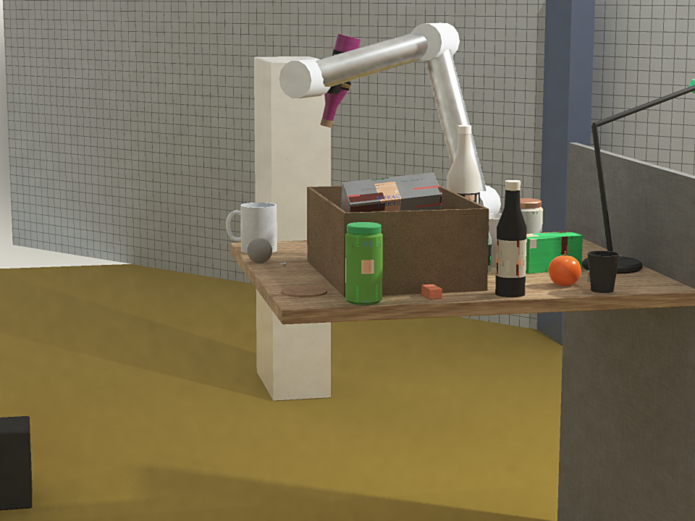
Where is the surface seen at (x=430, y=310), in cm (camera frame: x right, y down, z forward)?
(16.3, 9.9, 283.1)

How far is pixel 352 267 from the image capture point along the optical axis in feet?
9.183

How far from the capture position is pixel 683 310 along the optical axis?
3027mm

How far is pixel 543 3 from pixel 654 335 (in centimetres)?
288.8

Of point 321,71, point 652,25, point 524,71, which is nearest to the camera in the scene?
point 321,71

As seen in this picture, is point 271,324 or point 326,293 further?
point 271,324

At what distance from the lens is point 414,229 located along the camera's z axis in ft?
9.480

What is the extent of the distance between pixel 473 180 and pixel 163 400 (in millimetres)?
2042

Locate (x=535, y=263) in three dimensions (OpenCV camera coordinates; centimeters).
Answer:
(40.8, 0.6, 312.6)

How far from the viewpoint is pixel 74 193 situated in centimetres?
765.2

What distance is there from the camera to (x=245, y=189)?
22.679 ft

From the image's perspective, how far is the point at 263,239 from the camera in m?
3.228

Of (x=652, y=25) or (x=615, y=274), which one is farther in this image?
(x=652, y=25)

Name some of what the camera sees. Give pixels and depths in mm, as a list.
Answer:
- cup (602, 270): 2913 mm
- bottle (511, 245): 2863 mm

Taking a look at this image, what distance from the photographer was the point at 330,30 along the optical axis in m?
6.467

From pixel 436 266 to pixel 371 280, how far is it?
0.177m

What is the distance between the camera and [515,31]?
5895mm

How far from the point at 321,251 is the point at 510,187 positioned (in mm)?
469
